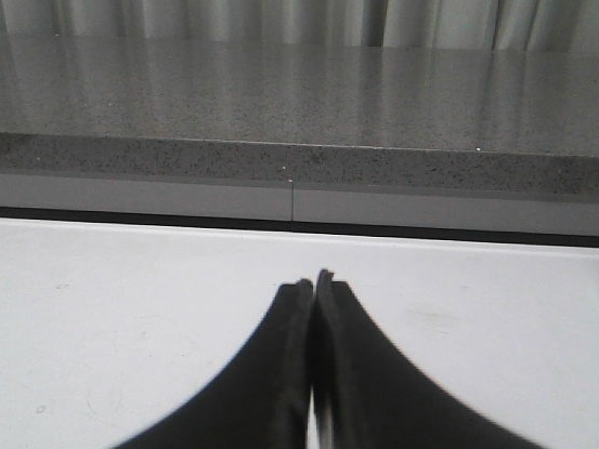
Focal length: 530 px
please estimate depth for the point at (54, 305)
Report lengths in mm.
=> 438 millimetres.
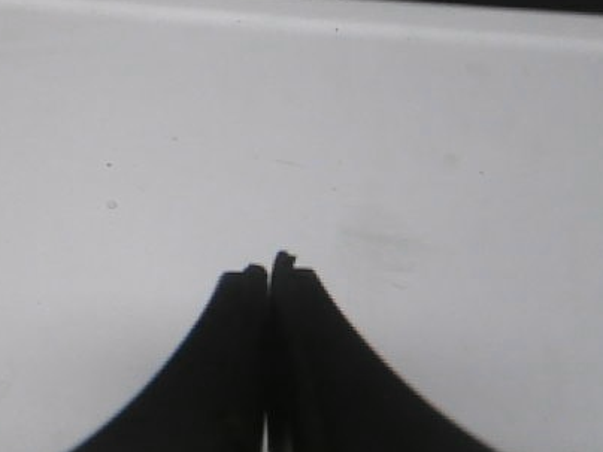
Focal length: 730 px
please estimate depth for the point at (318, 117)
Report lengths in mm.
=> 357 millimetres.
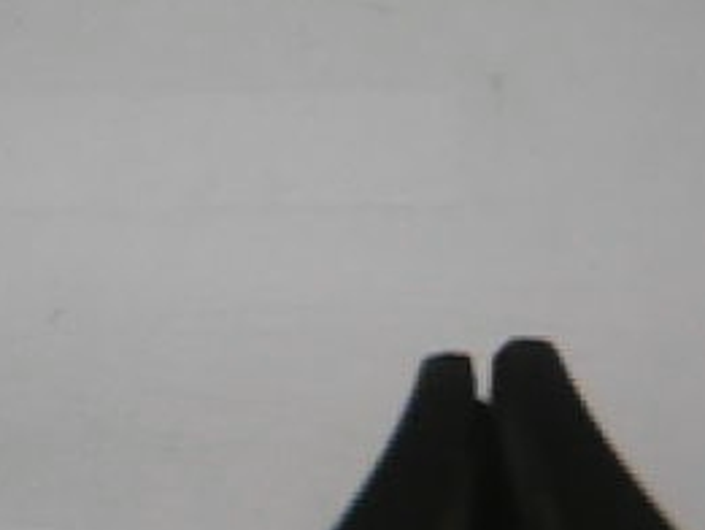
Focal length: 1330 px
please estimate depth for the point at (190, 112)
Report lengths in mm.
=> 335 millimetres.
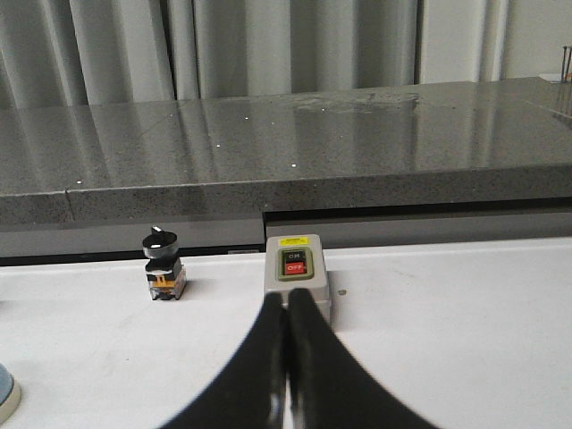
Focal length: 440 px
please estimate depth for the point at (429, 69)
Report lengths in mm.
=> 1051 millimetres.
